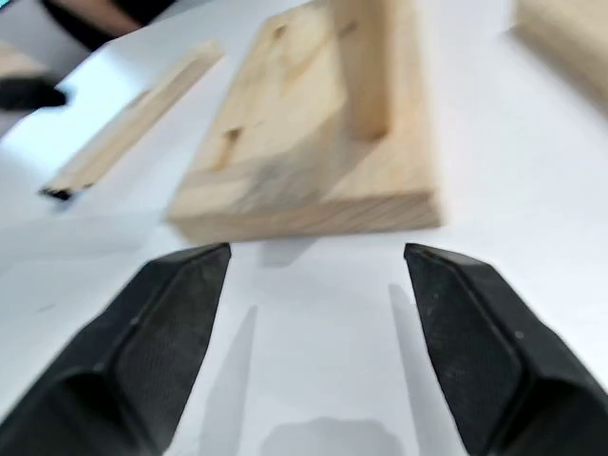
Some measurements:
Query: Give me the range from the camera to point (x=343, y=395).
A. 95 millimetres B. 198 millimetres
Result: A.
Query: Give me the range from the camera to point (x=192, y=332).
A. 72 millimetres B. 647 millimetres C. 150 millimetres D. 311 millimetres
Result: A.
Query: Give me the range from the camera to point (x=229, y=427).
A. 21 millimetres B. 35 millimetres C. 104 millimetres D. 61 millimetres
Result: C.
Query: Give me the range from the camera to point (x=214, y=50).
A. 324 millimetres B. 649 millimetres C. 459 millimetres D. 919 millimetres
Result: A.
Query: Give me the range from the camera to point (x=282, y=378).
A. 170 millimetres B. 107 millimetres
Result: B.
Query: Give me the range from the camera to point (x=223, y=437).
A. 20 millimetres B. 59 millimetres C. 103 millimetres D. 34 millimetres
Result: C.
